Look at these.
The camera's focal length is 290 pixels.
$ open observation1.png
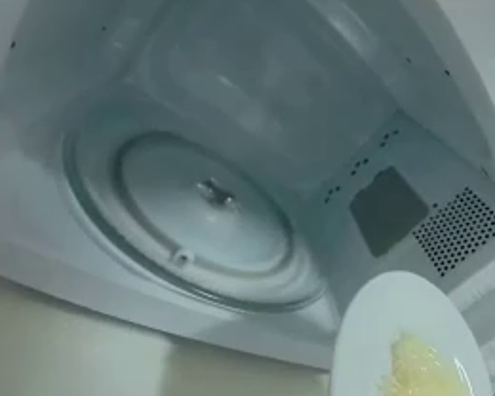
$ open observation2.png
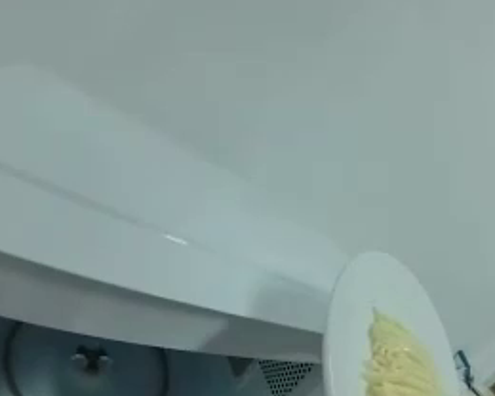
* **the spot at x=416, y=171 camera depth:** 24 inches
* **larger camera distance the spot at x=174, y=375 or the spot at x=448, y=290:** The spot at x=448, y=290
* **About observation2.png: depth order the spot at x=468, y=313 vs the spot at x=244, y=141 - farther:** The spot at x=468, y=313
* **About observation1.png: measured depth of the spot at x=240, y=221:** 10 inches
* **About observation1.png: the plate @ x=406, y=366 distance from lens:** 4 inches
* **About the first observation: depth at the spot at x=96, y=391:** 6 inches
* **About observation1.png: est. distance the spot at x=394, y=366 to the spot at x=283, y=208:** 10 inches
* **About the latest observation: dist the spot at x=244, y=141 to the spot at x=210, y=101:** 3 inches
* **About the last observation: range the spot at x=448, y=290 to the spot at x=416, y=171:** 22 inches
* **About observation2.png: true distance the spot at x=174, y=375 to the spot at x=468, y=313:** 50 inches
